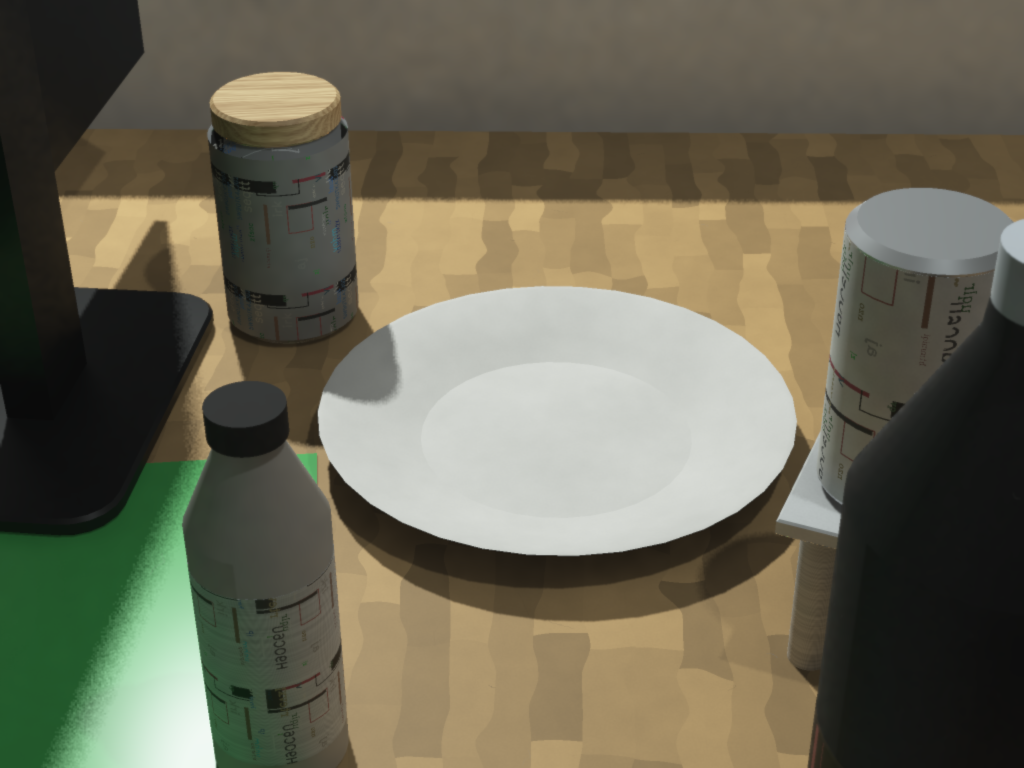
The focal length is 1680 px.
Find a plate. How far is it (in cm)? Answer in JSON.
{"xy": [557, 420], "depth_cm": 88.2}
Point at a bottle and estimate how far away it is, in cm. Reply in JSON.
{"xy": [264, 590], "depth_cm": 61.2}
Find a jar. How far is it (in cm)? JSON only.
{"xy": [284, 206], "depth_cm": 90.0}
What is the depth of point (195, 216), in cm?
108.5
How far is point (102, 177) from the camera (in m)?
1.133
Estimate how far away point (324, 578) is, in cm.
62.9
